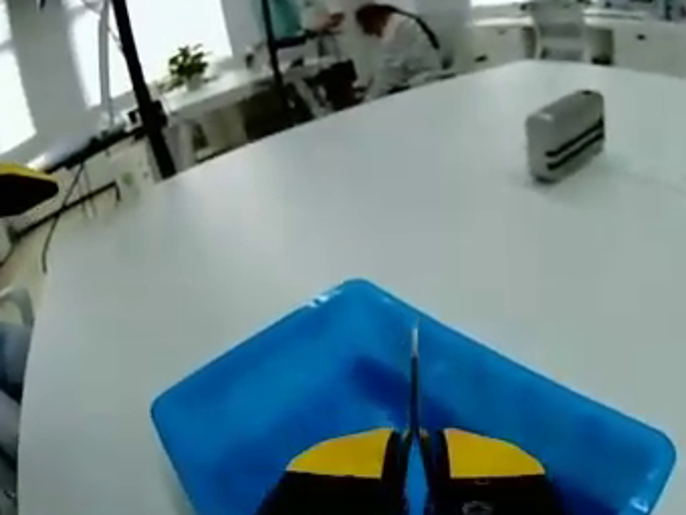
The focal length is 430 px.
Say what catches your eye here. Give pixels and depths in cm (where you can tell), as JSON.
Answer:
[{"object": "container", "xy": [249, 415], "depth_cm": 19.2}, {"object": "tweezers", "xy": [414, 396]}]

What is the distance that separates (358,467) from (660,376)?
0.17 m

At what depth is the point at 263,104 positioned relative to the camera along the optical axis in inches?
102.58

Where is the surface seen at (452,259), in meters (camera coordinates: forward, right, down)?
(0.301, 0.079, 0.002)

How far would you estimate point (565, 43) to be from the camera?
7.289 ft

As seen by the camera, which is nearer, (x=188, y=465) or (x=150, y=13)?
(x=188, y=465)

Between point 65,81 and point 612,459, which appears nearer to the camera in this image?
point 612,459

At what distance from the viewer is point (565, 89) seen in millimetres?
645

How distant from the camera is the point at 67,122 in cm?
328.2

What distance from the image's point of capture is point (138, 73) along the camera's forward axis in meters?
0.76

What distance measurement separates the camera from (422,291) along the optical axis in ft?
0.91

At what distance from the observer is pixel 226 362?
185 mm

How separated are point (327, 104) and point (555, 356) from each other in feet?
7.83

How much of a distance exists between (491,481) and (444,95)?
77.6 centimetres

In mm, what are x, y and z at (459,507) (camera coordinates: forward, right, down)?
(67, 19, 47)

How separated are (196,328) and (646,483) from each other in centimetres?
28.9

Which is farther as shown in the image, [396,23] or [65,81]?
[65,81]

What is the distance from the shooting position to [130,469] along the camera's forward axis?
7.86 inches
